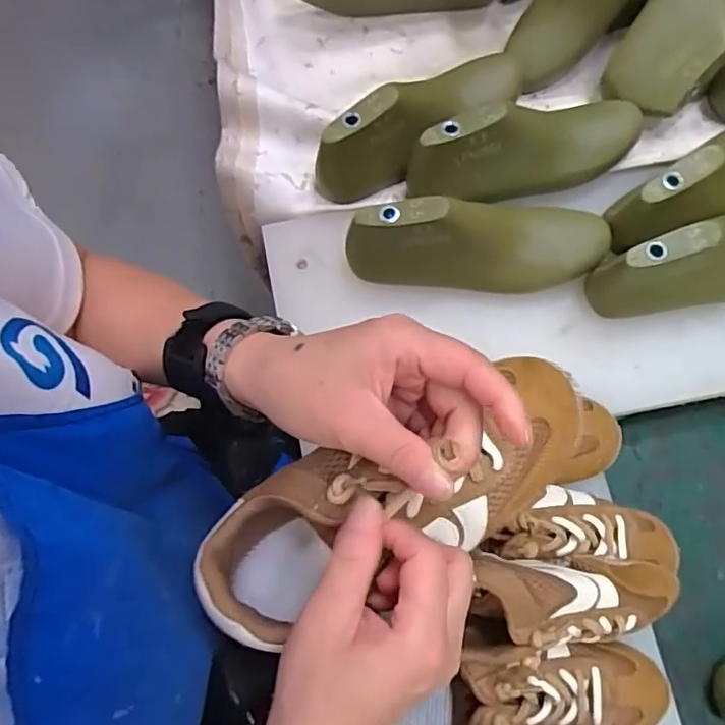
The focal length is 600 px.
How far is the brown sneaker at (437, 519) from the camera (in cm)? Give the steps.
Opposite edges: (200, 602), (581, 401)
Physical size across the view ≈ 22.0 cm
Size in pixels = √((581 − 200)² + (602 − 401)²) = 431 px
Distance = focal length × physical size ÷ size in pixels = 600 × 22.0 ÷ 431 = 30.6 cm
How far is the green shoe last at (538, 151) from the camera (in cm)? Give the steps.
Opposite edges: (412, 152), (631, 149)
Physical size across the view ≈ 19.6 cm
Size in pixels = √((631 − 412)² + (152 − 149)²) = 219 px
Distance = focal length × physical size ÷ size in pixels = 600 × 19.6 ÷ 219 = 53.7 cm
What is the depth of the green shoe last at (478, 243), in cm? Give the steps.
Opposite edges: (346, 235), (604, 255)
Physical size across the view ≈ 22.0 cm
Size in pixels = √((604 − 346)² + (255 − 235)²) = 259 px
Distance = focal length × physical size ÷ size in pixels = 600 × 22.0 ÷ 259 = 51.0 cm
